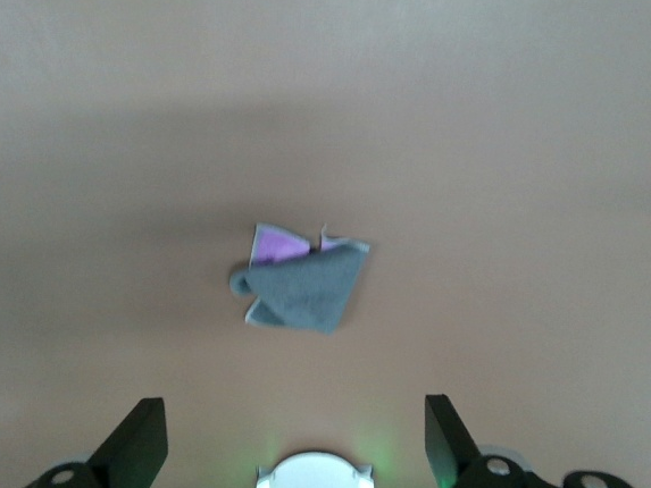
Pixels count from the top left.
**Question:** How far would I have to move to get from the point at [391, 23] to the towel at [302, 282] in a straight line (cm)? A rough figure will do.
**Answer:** 30 cm

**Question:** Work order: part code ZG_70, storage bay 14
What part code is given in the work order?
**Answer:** ZG_70

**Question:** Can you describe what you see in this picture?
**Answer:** A small blue-grey cloth with a purple side lies crumpled and partly folded on a plain, light brownish surface, with two dark gripper fingers and a white rounded part at the bottom edge.

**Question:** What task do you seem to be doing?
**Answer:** Probably picking up or folding a cloth

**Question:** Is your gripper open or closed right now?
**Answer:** Open

